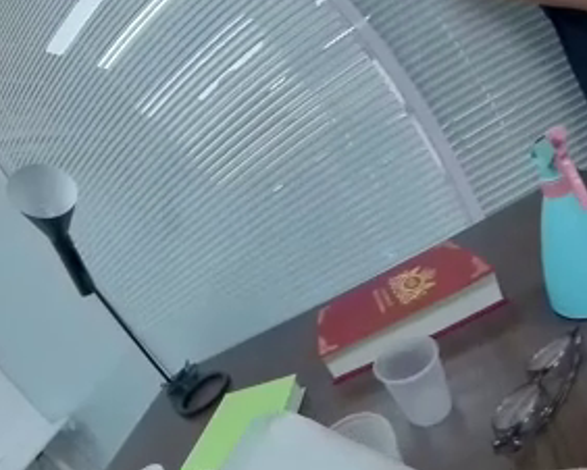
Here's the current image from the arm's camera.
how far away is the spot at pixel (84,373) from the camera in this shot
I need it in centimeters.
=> 106.4 centimeters
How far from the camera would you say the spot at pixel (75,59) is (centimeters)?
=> 75.4 centimeters
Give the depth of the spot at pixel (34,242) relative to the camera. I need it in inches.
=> 36.2 inches
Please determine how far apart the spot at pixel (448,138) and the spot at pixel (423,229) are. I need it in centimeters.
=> 21.6 centimeters
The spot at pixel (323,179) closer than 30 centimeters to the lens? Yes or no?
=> no
